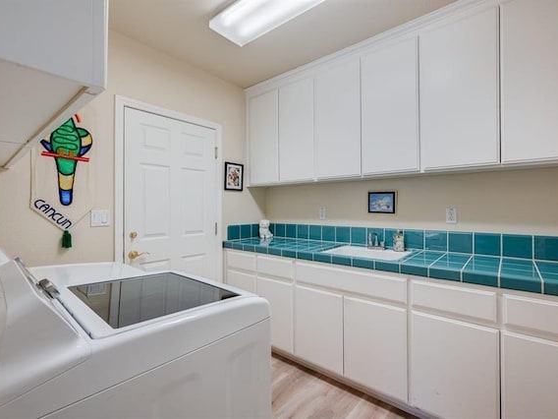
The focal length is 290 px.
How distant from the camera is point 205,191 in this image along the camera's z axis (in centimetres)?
266

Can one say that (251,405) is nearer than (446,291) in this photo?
Yes

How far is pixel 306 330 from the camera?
2172 mm

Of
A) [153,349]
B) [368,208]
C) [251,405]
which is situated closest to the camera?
[153,349]

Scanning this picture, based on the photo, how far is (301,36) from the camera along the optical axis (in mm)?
2111

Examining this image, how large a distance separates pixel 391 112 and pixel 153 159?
1847 millimetres

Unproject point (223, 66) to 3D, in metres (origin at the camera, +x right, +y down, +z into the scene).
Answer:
(-0.49, -1.28, 2.57)

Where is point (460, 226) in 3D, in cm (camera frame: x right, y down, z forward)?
(131, 12, 202)

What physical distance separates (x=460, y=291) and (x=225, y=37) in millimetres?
2233

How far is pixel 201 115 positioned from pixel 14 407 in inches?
98.6

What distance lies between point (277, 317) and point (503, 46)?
2356 millimetres

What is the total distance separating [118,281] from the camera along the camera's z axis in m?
1.16

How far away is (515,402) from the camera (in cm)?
135

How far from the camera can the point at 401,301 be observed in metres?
1.69

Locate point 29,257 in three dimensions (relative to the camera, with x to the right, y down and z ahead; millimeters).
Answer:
(-1486, 285, 1763)

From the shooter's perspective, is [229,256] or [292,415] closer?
[292,415]

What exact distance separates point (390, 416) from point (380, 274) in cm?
85

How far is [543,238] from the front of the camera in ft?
5.63

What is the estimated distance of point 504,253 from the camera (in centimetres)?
184

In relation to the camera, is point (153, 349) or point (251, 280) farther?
point (251, 280)

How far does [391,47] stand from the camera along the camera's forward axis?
2014mm

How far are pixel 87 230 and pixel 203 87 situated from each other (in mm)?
1565

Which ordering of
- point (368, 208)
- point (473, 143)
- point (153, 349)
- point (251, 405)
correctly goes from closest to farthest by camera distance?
point (153, 349) → point (251, 405) → point (473, 143) → point (368, 208)
